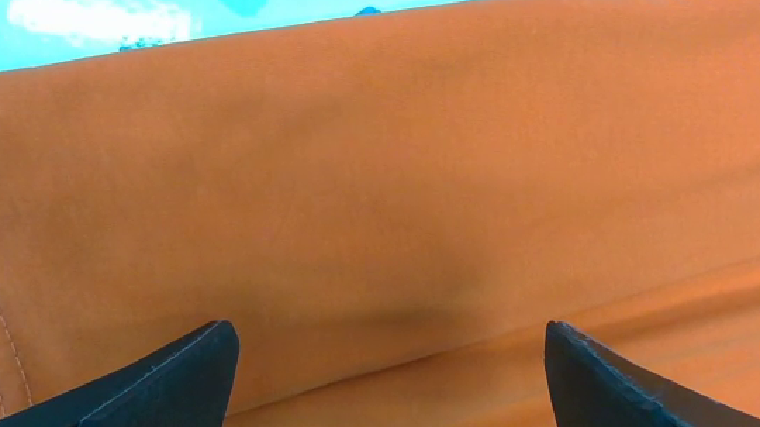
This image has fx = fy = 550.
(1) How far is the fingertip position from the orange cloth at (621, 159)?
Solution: 10.8 centimetres
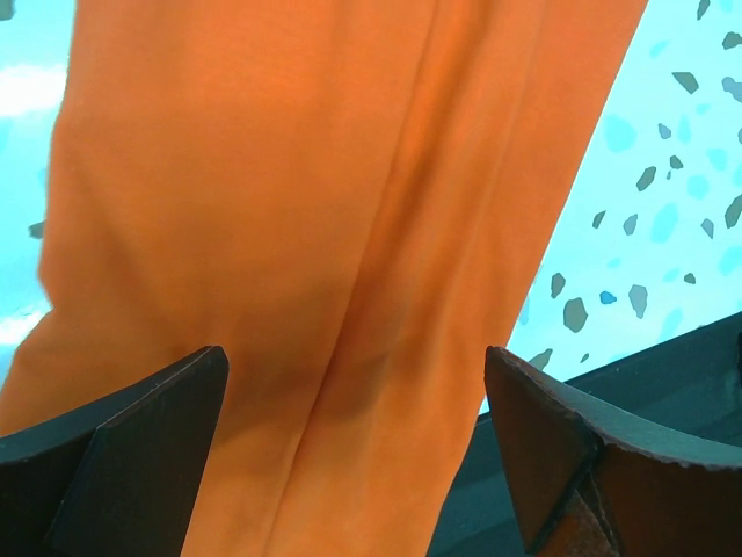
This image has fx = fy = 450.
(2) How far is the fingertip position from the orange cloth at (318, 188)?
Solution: 6.0 centimetres
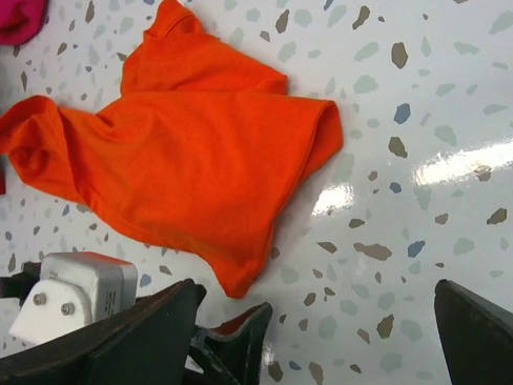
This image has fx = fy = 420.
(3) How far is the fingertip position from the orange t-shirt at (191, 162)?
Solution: 24.1 centimetres
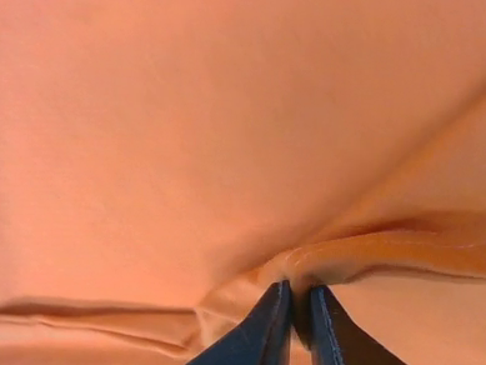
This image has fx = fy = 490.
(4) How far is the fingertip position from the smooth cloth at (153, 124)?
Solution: 7.1 centimetres
